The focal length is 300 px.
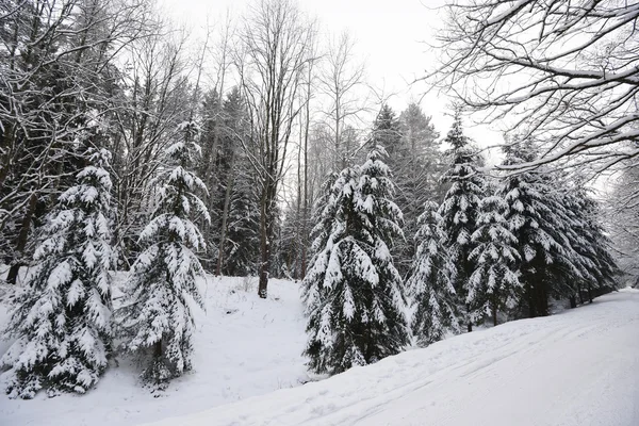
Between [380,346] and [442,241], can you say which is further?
[442,241]

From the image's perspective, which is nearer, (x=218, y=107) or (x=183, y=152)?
(x=183, y=152)

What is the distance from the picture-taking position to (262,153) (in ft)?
48.9

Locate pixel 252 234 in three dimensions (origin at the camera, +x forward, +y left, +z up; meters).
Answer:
(24.80, 5.47, -1.79)

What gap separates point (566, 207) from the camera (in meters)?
21.0

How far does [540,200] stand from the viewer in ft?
54.3

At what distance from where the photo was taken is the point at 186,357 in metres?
8.07

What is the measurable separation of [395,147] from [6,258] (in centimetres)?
2273

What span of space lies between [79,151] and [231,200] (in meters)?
14.7

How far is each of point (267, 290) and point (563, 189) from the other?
41.7 ft

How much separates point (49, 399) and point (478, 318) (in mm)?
15255

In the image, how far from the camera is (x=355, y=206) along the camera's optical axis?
8.70 m

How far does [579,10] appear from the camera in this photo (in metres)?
3.26

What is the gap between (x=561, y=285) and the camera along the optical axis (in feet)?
55.2

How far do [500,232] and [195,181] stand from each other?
13.1 m

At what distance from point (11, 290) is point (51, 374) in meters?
5.27

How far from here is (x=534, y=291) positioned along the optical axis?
54.0 feet

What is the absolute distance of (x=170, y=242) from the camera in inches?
342

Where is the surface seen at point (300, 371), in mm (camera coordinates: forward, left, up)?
(9062, 559, -4746)

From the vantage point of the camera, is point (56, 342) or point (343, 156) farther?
point (343, 156)

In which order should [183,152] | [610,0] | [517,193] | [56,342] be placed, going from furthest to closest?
[517,193] → [183,152] → [56,342] → [610,0]

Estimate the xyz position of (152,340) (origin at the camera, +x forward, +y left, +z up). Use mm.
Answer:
(7492, 4135, -3157)

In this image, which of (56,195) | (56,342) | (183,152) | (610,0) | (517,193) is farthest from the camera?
(517,193)
